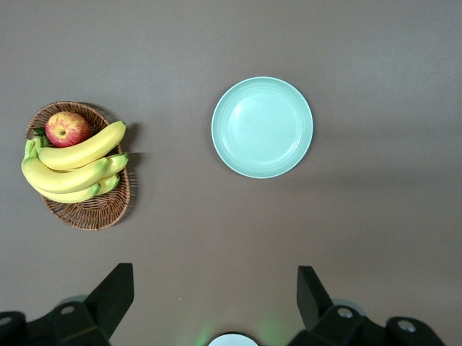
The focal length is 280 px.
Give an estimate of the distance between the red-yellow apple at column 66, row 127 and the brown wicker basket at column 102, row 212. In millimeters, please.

202 millimeters

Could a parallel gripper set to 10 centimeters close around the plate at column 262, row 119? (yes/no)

No

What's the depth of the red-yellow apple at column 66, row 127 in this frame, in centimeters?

52.3 centimeters

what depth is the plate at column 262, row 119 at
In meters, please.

0.565 meters

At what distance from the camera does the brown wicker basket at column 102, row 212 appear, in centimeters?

62.6 centimeters

